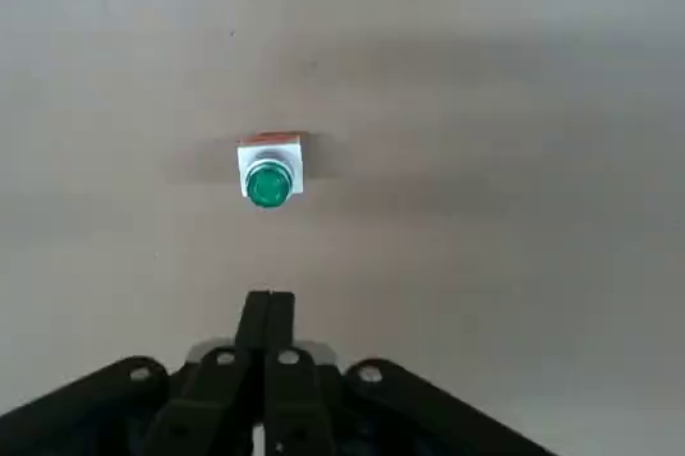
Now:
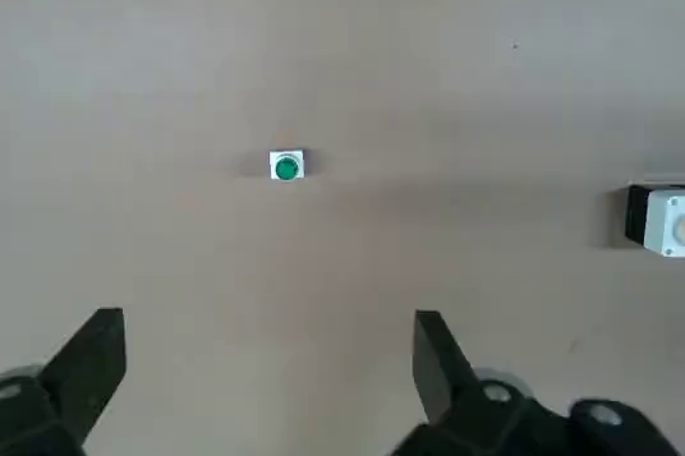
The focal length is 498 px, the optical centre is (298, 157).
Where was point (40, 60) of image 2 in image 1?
out of view
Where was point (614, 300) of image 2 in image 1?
out of view
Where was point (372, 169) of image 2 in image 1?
[426, 169]
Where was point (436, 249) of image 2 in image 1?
[529, 301]
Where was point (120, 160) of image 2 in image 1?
out of view
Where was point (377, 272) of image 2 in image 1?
[429, 339]
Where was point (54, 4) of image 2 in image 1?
out of view
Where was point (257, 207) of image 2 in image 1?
[222, 237]
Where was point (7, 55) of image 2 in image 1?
out of view
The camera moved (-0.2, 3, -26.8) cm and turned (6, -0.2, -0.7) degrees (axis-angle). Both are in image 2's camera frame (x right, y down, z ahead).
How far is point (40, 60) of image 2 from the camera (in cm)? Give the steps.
In image 1: out of view, so can't triangulate
Depth by eye ≈ 57.7 cm
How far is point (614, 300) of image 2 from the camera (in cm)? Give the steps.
In image 1: out of view, so can't triangulate
Depth by eye ≈ 62.3 cm
